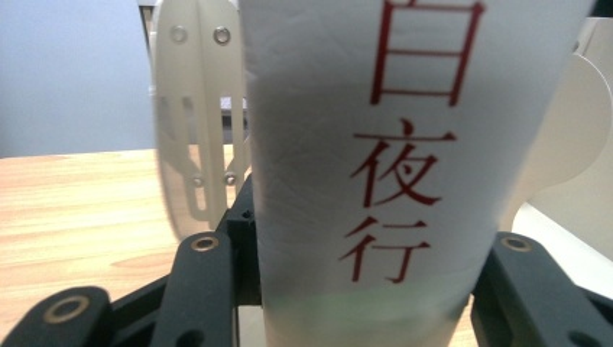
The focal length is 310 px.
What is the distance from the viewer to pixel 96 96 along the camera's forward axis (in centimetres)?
117.4

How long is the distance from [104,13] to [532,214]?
134.3cm

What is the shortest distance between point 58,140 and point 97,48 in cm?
39.7

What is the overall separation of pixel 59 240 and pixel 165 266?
8.9 cm

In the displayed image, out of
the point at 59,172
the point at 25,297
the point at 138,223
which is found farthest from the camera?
the point at 59,172

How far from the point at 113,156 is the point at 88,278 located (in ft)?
0.590

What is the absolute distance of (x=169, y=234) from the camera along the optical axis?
0.250 meters

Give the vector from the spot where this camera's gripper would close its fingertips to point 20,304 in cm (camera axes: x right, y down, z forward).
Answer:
(-18.4, 7.2, 7.7)

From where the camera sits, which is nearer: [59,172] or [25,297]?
[25,297]

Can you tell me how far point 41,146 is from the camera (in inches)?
47.06

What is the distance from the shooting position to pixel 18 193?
28.2cm

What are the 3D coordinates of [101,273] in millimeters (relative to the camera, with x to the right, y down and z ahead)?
(-140, 69, 213)

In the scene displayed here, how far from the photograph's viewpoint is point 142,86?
121.0 centimetres

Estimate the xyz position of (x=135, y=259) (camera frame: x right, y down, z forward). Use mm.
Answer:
(-124, 62, 226)

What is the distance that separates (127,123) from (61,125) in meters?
0.226

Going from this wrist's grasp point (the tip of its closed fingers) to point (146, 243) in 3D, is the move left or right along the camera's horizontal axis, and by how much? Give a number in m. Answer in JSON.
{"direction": "left", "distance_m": 0.133}

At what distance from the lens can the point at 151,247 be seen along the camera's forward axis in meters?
0.236

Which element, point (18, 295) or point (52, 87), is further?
point (52, 87)

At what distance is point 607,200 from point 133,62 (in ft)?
4.433

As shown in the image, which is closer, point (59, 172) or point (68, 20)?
point (59, 172)

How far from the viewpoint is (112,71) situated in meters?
1.157

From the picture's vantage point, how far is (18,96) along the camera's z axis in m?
1.092

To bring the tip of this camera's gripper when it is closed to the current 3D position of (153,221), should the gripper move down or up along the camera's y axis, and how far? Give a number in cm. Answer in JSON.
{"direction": "down", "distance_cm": 3.3}

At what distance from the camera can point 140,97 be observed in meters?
1.227

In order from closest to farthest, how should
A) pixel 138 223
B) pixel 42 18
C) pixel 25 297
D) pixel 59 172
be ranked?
pixel 25 297, pixel 138 223, pixel 59 172, pixel 42 18

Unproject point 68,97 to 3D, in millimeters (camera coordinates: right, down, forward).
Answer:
(-880, -282, 1150)

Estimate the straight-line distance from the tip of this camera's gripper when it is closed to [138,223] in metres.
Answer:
0.211
